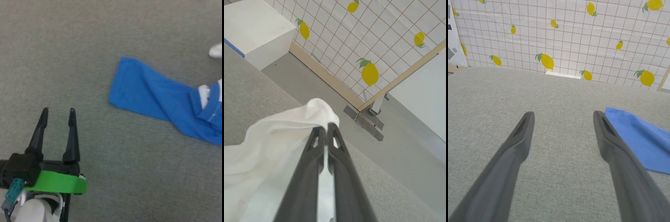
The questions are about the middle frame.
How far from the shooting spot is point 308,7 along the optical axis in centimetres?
60.6

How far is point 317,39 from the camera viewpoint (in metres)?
0.680

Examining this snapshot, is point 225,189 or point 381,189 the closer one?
point 225,189

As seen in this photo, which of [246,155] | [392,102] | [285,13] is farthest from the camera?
[392,102]

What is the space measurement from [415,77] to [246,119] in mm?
801

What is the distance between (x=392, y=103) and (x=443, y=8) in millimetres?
572

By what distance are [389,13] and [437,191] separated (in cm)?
91.9

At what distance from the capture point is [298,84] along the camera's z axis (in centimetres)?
74.6

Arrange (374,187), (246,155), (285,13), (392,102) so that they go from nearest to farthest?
(246,155) < (374,187) < (285,13) < (392,102)

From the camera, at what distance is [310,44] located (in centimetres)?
70.7

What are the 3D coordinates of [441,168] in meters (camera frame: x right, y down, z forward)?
(0.631, 0.343, 0.997)

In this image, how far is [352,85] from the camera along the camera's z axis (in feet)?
2.474

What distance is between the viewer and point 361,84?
728 millimetres

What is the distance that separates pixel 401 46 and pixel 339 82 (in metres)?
0.309

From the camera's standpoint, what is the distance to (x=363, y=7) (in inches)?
20.97

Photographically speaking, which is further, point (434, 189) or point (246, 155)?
point (434, 189)

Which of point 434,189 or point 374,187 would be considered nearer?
point 374,187

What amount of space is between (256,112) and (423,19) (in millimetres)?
535

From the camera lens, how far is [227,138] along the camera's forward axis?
0.179 m

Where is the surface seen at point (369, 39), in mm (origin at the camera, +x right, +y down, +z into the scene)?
(125, -258, 590)

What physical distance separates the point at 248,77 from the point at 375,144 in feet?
2.357

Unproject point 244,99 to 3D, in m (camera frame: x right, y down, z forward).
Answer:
(-0.128, -0.016, 0.215)

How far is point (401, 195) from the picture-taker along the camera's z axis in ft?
0.960
